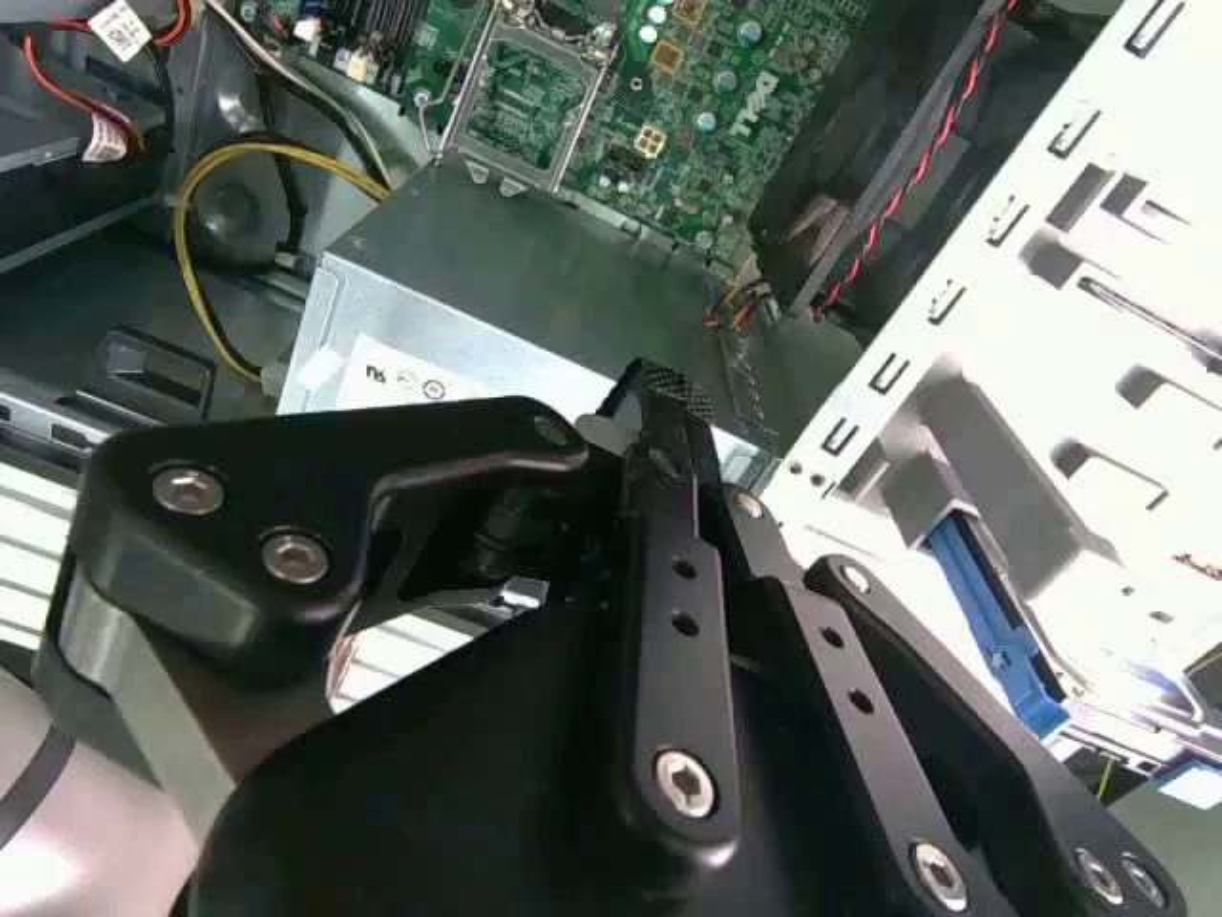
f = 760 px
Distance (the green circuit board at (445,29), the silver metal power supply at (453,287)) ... 6 inches
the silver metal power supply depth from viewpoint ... 9 inches
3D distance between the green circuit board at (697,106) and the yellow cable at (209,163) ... 8 inches
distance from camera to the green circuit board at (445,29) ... 12 inches
